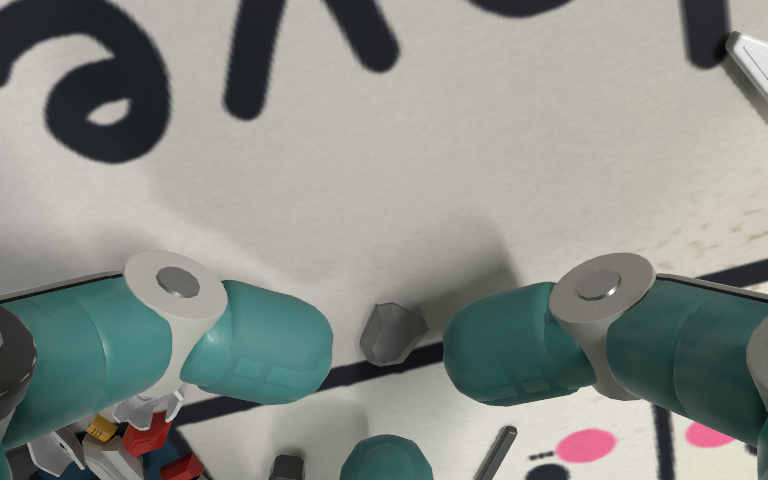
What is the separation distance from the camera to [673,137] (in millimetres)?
122

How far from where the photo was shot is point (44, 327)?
80 millimetres

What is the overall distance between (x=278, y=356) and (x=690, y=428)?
10.1 centimetres

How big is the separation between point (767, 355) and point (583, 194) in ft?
0.188

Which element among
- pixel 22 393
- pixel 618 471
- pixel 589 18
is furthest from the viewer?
pixel 618 471

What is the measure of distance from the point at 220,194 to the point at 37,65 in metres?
0.038

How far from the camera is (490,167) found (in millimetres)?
125

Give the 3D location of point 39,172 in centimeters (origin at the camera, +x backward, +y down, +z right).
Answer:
(-12.6, -1.3, -6.4)

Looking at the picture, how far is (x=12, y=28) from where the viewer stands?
114 millimetres

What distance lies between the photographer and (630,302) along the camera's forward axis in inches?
3.70

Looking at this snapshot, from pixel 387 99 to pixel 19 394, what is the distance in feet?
0.242

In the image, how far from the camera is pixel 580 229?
130mm

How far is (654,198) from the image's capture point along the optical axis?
127 mm

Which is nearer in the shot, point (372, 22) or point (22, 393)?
point (22, 393)

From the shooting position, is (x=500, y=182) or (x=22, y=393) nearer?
(x=22, y=393)

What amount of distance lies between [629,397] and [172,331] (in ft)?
0.222

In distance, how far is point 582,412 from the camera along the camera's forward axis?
151 millimetres

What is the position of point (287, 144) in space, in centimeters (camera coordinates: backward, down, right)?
(-12.3, -1.7, -1.8)

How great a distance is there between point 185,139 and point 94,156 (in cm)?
1.7

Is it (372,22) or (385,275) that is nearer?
(372,22)

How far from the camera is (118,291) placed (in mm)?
92

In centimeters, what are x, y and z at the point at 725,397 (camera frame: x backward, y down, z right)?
(-7.8, 1.8, 3.9)

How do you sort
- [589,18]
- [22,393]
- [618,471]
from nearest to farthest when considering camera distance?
[22,393], [589,18], [618,471]
